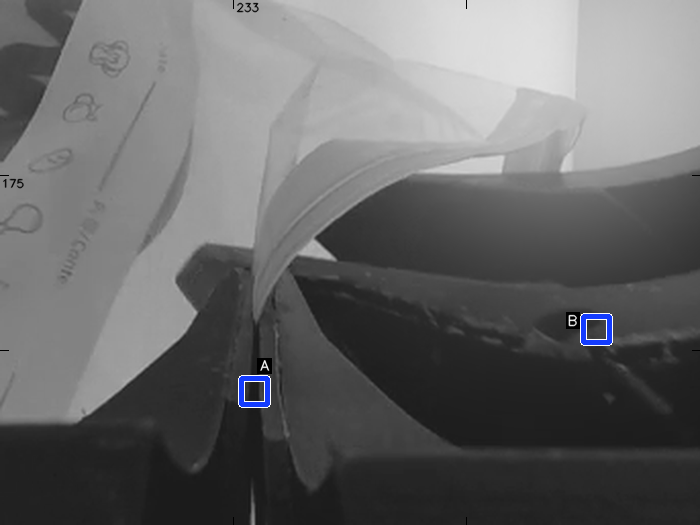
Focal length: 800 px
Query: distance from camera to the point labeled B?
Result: ~120 millimetres
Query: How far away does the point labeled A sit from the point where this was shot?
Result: ~91 millimetres
